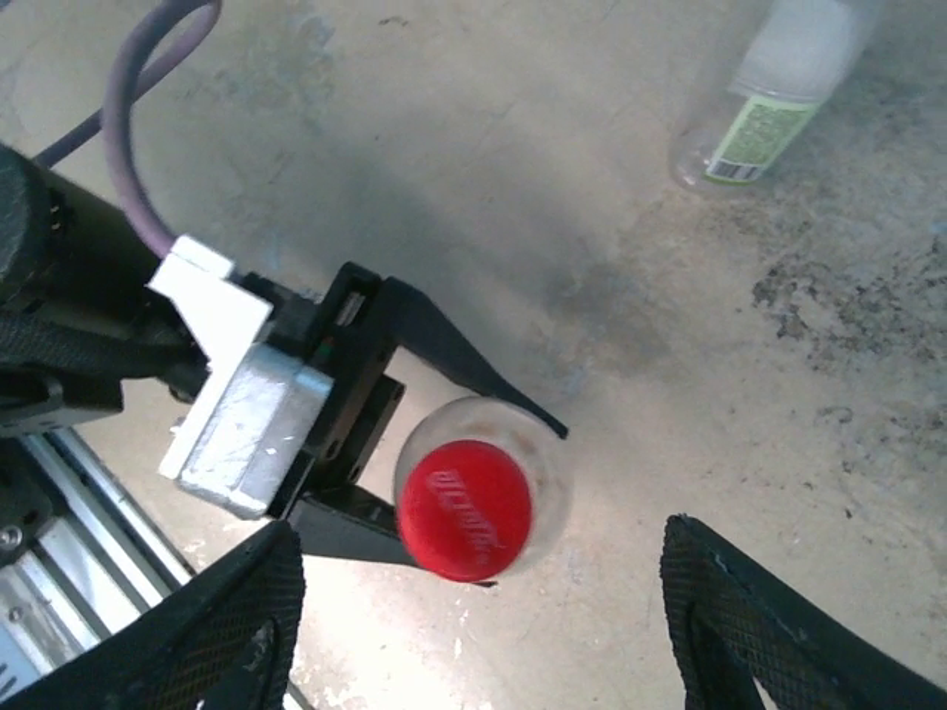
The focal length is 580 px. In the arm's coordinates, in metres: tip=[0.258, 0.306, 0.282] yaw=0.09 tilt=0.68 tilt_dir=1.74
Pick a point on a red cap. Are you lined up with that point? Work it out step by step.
Red cap: pixel (465, 509)
Going straight down, the gripper lands at: (493, 528)
Gap right in the image ≈ -0.007 m
Gap up in the image ≈ 0.004 m
Image right, in the arm's axes = (cos(yaw), sin(yaw)) = (cos(0.09), sin(0.09)) = (0.996, 0.090)
Image up, in the arm's axes = (-sin(yaw), cos(yaw)) = (-0.090, 0.996)
Move = gap right · image right + gap up · image up = -0.007 · (0.996, 0.090) + 0.004 · (-0.090, 0.996) = (-0.007, 0.003) m
Goal = tip + move = (0.258, 0.306) + (-0.007, 0.003) = (0.251, 0.309) m
Distance to move = √((-0.007)² + 0.003²) = 0.008 m
Lined up (within 0.02 m)? 0.008 < 0.02, so yes
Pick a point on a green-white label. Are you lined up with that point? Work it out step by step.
Green-white label: pixel (767, 124)
Going straight down, the gripper lands at: (493, 528)
Gap right in the image ≈ 0.133 m
Gap up in the image ≈ 0.181 m
Image right, in the arm's axes = (cos(yaw), sin(yaw)) = (cos(0.09), sin(0.09)) = (0.996, 0.090)
Image up, in the arm's axes = (-sin(yaw), cos(yaw)) = (-0.090, 0.996)
Move = gap right · image right + gap up · image up = 0.133 · (0.996, 0.090) + 0.181 · (-0.090, 0.996) = (0.116, 0.192) m
Goal = tip + move = (0.258, 0.306) + (0.116, 0.192) = (0.374, 0.498) m
Distance to move = √(0.116² + 0.192²) = 0.224 m
Lined up (within 0.02 m)? 0.224 ≥ 0.02, so no
